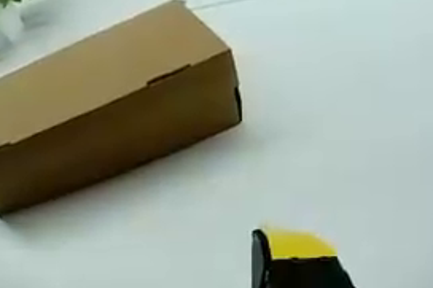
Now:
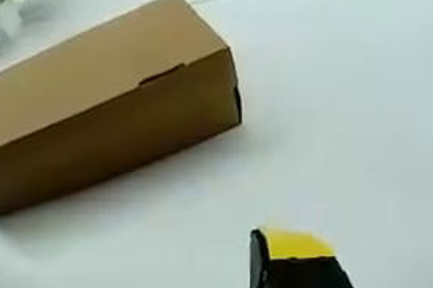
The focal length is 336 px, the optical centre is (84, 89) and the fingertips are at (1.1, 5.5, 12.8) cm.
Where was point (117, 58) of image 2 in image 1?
[123, 60]
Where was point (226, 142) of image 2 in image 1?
[224, 141]
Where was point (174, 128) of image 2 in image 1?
[177, 126]
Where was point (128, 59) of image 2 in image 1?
[134, 61]
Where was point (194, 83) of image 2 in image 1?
[197, 84]
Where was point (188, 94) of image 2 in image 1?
[191, 94]
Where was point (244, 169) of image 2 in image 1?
[238, 169]
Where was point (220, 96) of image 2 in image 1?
[221, 96]
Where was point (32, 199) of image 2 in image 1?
[37, 198]
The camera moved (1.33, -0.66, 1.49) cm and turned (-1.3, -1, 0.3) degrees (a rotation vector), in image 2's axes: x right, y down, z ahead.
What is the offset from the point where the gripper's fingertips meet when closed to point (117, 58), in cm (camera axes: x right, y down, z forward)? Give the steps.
In image 1: (123, 60)
Lens distortion: small
Without the rotation = (123, 60) rotated by (1.3, 1, -0.3) degrees = (129, 52)
Disparity in x = 129 - 117 = 12 px
Pixels from centre = 129 - 84 = 45 px
Depth = (focal length * move right - pixels from centre * move ahead) / disparity = (336 * 1.33 - 45 * 1.49) / 12 = (446.88 - 67.05) / 12 = 379.83 / 12 = 31.7 cm
Right of the camera = (x - centre x) * depth / focal length = (117 - 84) * 31.7 / 336 = 3.1 cm
Down from the camera = (y - centre y) * depth / focal length = (58 - 89) * 31.7 / 336 = -2.9 cm
Offset = (right, down, depth) - fingertips = (3.1, -2.9, 31.7) - (1.1, 5.5, 12.8) = (2.0, -8.4, 18.9) cm
Would the fingertips close on that exact spot? no
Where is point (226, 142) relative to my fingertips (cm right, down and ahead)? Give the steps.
In image 1: (224, 141)
Lens distortion: too large to triangulate
Estimated depth ≈ 29.0 cm
Right of the camera ≈ 13.2 cm
Down from the camera ≈ 4.9 cm
Offset = (right, down, depth) - fingertips = (13.2, 4.9, 29.0) - (1.1, 5.5, 12.8) = (12.1, -0.6, 16.2) cm
Would the fingertips close on that exact spot? no
